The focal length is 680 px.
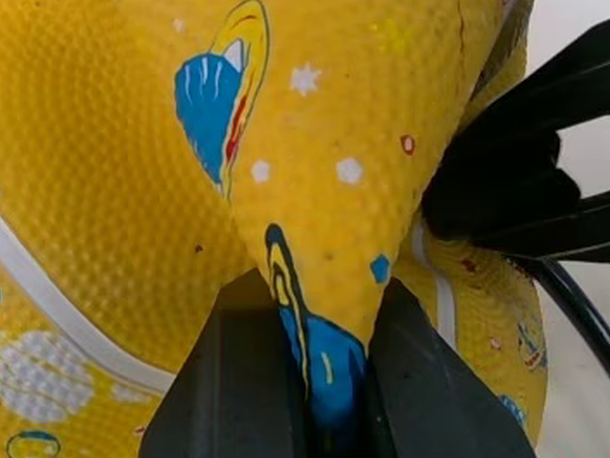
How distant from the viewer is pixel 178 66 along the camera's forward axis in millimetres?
71

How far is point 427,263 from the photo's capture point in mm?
123

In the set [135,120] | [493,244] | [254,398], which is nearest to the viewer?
[254,398]

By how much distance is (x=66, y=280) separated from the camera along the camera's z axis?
9.3 centimetres

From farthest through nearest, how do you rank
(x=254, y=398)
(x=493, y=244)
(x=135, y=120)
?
(x=493, y=244) > (x=135, y=120) > (x=254, y=398)

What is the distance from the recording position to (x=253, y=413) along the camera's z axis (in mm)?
62

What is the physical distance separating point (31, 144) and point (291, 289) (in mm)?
48

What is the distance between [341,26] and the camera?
0.218 feet

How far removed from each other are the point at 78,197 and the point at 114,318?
0.059 feet

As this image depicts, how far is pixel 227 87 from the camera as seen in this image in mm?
67

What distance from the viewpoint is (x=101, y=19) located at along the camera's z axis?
0.291ft

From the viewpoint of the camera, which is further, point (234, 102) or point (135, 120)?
point (135, 120)

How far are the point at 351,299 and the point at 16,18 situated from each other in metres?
0.063

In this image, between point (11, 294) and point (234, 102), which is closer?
point (234, 102)

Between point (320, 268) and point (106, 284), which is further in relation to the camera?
point (106, 284)

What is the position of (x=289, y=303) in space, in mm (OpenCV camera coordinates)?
(-2, 7, 65)

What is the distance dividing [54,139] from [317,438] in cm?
5.4

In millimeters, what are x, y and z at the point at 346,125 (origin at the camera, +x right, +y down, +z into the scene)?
(4, -10, 65)

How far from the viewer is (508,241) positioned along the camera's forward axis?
5.34 inches

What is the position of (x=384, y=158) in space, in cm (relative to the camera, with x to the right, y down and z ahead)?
(0.7, -0.7, 6.6)

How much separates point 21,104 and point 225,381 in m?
0.051

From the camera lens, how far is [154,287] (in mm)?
94
